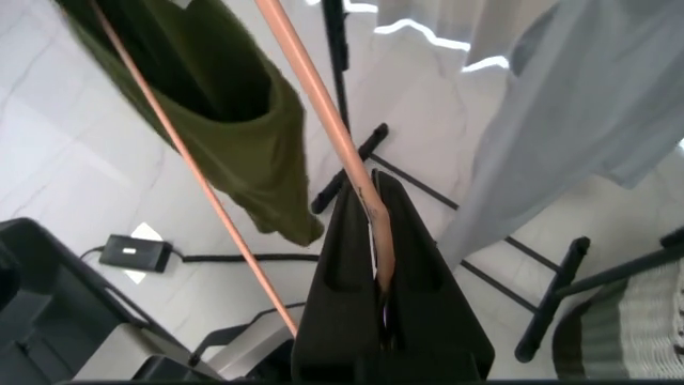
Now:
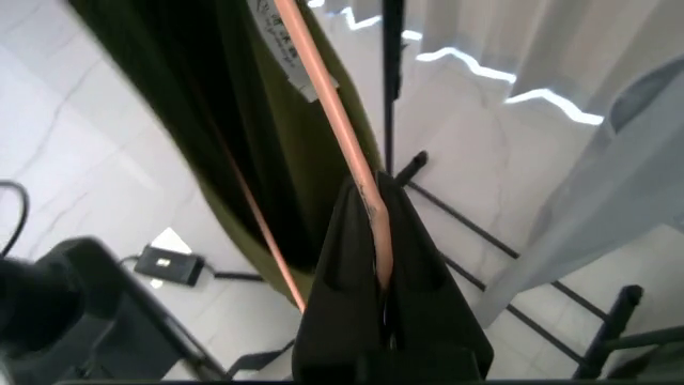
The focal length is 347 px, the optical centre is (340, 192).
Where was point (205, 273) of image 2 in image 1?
[174, 258]
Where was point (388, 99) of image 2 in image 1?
[337, 69]
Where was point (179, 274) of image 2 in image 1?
[145, 261]
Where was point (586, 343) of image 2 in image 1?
[540, 295]
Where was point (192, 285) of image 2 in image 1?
[161, 271]
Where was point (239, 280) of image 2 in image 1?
[208, 262]
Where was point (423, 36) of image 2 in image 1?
[379, 9]
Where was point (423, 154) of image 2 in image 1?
[383, 126]
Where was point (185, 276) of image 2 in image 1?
[152, 263]
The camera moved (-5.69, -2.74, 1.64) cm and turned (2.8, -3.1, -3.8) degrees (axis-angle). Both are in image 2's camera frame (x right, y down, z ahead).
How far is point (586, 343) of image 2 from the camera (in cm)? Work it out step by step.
In image 1: (540, 295)
Lens distortion: small
Without the rotation = (540, 295) rotated by (-2.8, 3.1, 3.8) degrees = (561, 332)
Disparity in x = 561 − 586 = -25 px
Pixels from centre = 561 − 340 = 221 px
Depth = (focal length × move right − pixels from centre × move ahead) ÷ disparity = (347 × (-5.69) − 221 × 1.64) ÷ (-25) = (-1974.43 − 362.44) ÷ (-25) = -2336.87 ÷ (-25) = 93.5 cm
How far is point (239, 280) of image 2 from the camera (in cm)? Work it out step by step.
In image 1: (208, 262)
Lens distortion: small
Without the rotation = (208, 262) rotated by (-2.8, 3.1, 3.8) degrees = (223, 270)
Disparity in x = 223 − 239 = -16 px
Pixels from centre = 223 − 340 = -117 px
Depth = (focal length × move right − pixels from centre × move ahead) ÷ disparity = (347 × (-5.69) − (-117) × 1.64) ÷ (-16) = (-1974.43 − (-191.88)) ÷ (-16) = -1782.55 ÷ (-16) = 111.4 cm
